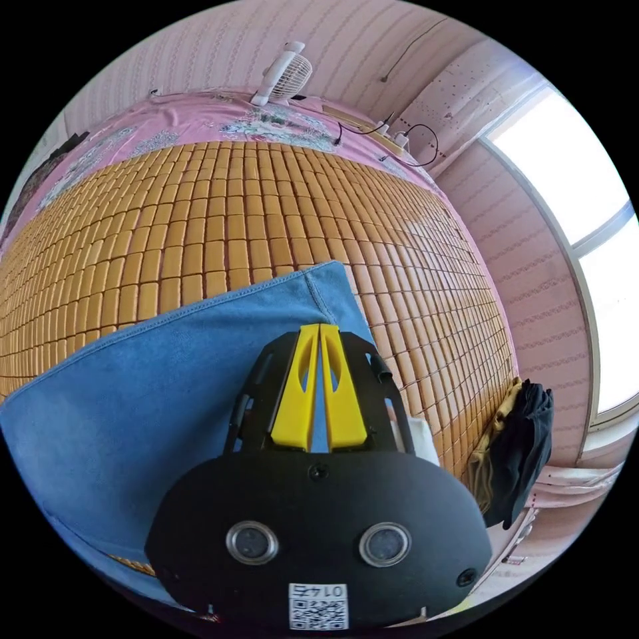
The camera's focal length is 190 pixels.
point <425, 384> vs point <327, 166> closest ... point <425, 384>
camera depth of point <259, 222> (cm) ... 17.2
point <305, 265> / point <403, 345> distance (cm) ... 13.0
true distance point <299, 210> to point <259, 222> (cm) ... 5.4
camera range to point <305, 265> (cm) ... 17.5
